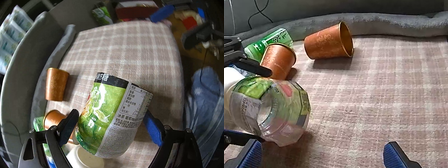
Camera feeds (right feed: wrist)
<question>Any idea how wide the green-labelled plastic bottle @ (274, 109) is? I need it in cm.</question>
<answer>around 6.8 centimetres</answer>
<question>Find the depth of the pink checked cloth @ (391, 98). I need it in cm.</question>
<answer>around 24.6 centimetres</answer>
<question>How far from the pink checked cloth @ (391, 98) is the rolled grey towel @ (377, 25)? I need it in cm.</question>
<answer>around 19.1 centimetres</answer>
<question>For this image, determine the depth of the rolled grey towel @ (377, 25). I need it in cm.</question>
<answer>around 35.2 centimetres</answer>
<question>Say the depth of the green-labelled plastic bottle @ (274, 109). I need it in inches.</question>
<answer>around 7.0 inches</answer>
